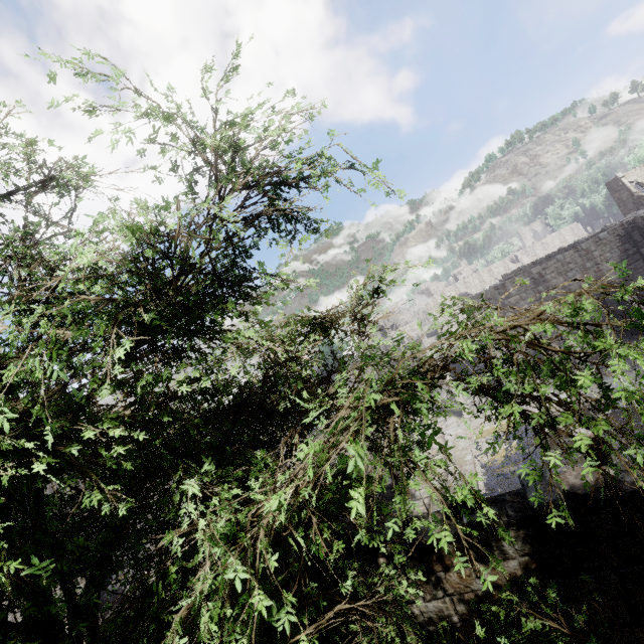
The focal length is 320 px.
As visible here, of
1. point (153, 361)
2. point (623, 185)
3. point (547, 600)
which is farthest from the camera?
point (623, 185)

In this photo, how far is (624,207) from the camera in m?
36.2

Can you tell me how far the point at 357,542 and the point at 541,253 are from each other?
2792 inches

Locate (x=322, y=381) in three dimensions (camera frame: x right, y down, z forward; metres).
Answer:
(0.01, 1.04, 5.61)

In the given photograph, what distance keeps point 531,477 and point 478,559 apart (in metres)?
4.08

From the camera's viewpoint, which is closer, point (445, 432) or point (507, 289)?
point (445, 432)

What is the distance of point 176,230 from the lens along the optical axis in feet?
8.16

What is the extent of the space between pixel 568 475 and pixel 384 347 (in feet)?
98.5

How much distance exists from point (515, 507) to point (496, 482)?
10778 mm

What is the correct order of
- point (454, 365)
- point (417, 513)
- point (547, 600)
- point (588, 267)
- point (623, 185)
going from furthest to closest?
point (623, 185)
point (454, 365)
point (588, 267)
point (417, 513)
point (547, 600)

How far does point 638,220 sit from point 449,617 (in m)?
23.3

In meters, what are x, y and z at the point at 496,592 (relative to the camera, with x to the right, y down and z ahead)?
(2.71, 4.19, 4.99)

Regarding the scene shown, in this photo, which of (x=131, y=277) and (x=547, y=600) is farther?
(x=547, y=600)

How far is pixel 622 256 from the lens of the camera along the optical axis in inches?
769

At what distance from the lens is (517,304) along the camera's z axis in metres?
21.7

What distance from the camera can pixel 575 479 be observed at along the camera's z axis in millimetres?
4711

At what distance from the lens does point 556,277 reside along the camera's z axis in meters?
20.8

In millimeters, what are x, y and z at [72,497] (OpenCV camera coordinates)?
(-2059, 1452, 2662)

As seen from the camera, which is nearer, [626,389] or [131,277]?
[626,389]

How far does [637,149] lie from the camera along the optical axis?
6184cm

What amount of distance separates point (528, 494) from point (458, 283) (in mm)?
69301

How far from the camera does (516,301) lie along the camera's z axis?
2159cm

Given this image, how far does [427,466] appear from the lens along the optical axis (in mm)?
2248
